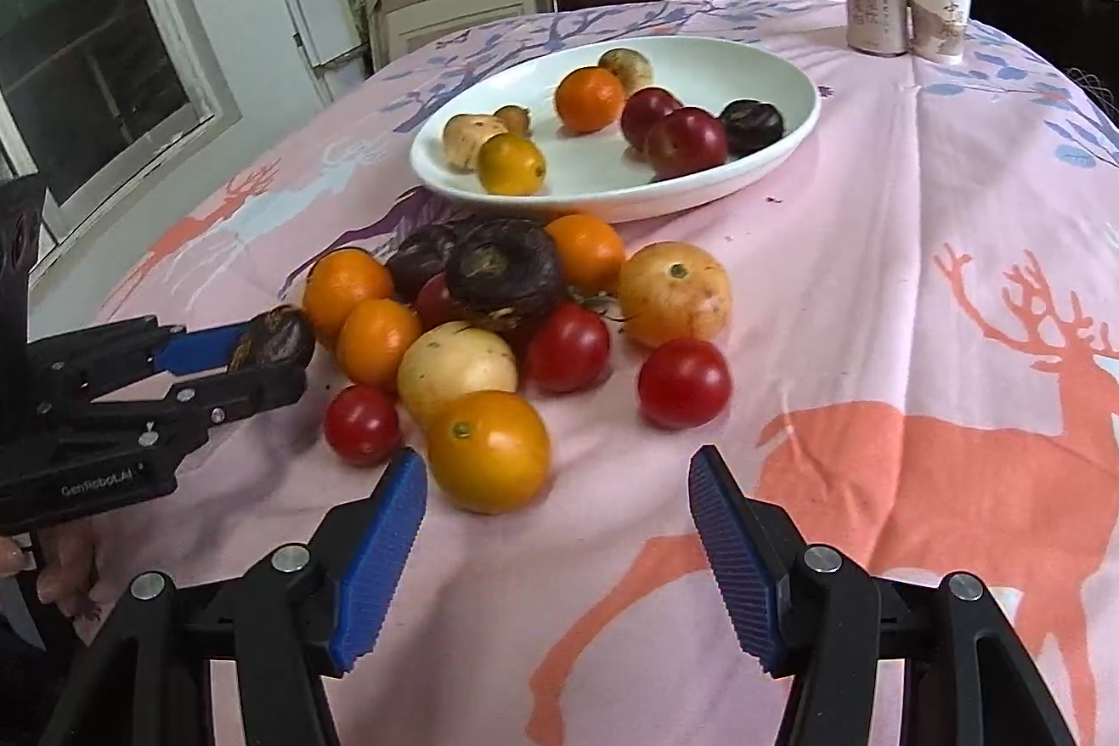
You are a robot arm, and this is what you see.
A string stretched from the red tomato at (686,375) to the pink deer-print cloth at (979,344) would measure 12.2 centimetres.
Of the red tomato at (686,375) and the orange fruit at (591,98), the more distant from the viewpoint is the orange fruit.
The span of the red tomato at (686,375) from edge to edge is 2.9 centimetres.
The estimated depth of the pink deer-print cloth from the camera is 15.2 centimetres.
